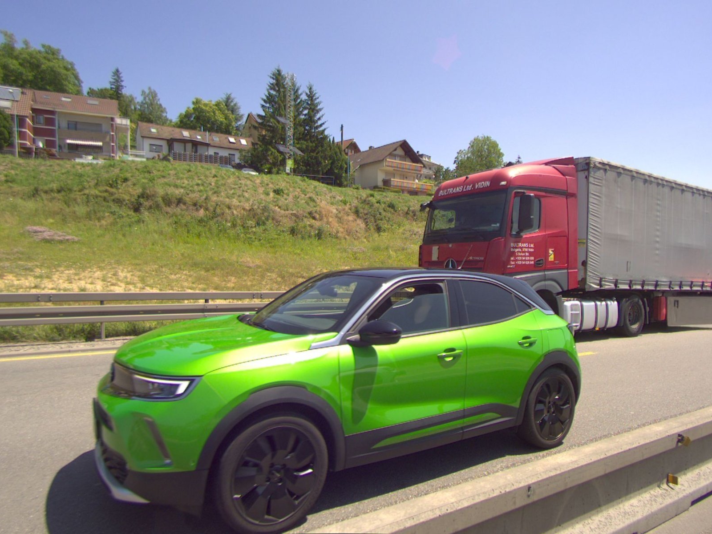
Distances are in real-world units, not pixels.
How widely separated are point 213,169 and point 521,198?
99.4 feet

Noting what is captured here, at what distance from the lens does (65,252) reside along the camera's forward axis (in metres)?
19.7

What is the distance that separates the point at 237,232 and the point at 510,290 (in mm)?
26602

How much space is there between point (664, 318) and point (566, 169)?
8348 millimetres

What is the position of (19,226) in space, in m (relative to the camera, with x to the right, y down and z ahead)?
(-18.23, -2.10, 23.22)

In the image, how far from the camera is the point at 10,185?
30820 mm

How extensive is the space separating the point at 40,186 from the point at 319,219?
798 inches

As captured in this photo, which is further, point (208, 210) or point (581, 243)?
point (208, 210)

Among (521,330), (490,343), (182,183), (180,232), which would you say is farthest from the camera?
(182,183)

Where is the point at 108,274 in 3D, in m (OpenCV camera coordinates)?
(-9.26, 0.28, 16.11)

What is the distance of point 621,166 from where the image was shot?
1071cm

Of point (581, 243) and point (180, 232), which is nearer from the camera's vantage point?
point (581, 243)

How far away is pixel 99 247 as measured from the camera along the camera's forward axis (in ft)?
71.5

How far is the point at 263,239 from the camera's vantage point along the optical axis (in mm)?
28375

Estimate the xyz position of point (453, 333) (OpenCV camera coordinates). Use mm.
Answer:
(710, 462, 3213)

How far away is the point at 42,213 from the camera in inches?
1074

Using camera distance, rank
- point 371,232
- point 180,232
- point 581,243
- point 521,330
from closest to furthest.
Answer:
point 521,330, point 581,243, point 180,232, point 371,232

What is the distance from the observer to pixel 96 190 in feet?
102

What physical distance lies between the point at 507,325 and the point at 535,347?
30 cm

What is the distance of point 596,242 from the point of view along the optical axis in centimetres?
1025

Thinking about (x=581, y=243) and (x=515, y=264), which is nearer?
(x=515, y=264)

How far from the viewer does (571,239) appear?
9.69m

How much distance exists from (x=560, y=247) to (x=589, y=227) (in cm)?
141
